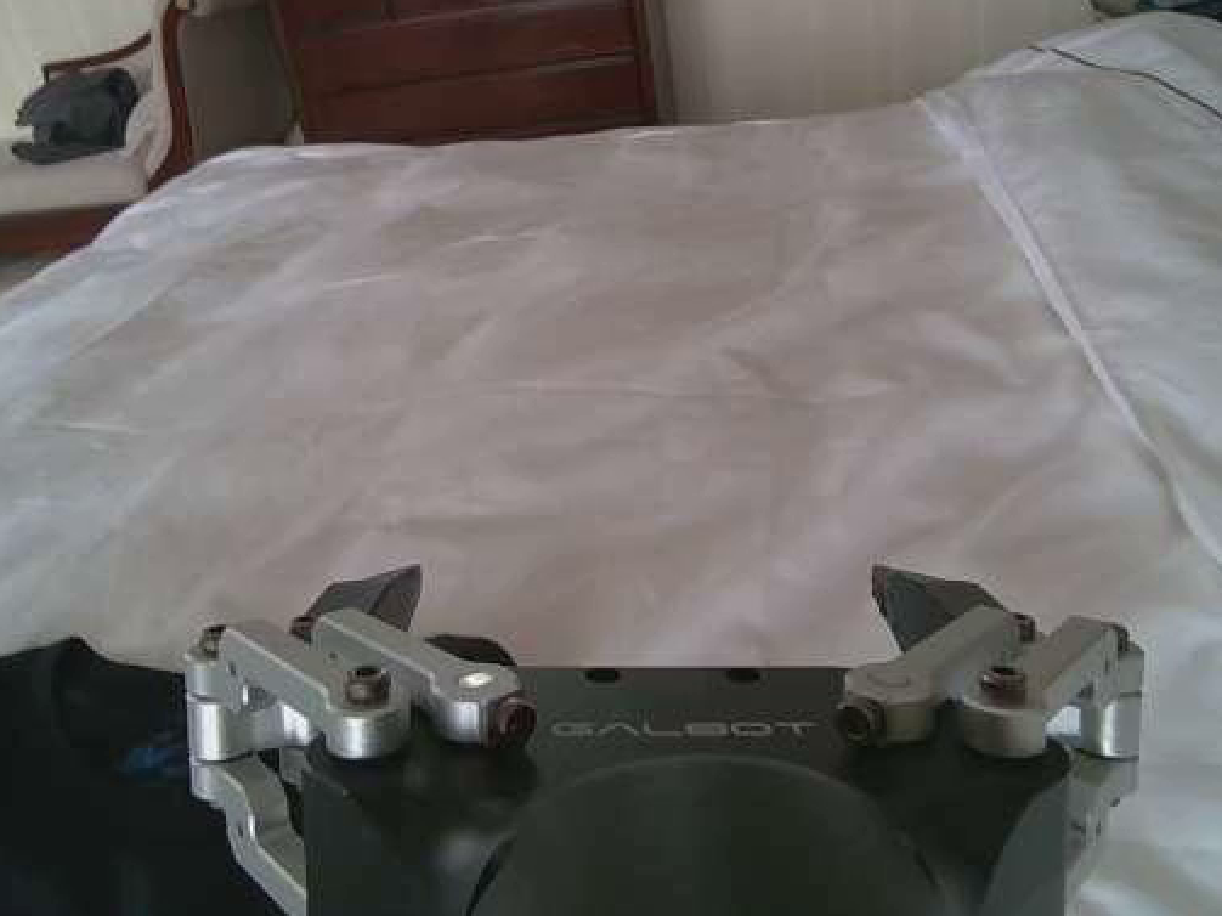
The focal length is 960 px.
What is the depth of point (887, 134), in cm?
118.1
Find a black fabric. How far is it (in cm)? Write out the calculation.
Position in the image: (76, 115)
Edge pixels: (24, 126), (138, 99)
Span in the image = √((138 − 24)² + (126 − 99)²) = 117 px
Real span ≈ 37.0 cm
Distance from the camera = focal length × real span ÷ span in the image = 960 × 37.0 ÷ 117 = 303.6 cm
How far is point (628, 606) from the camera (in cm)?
49.6
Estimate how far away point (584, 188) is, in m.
1.156
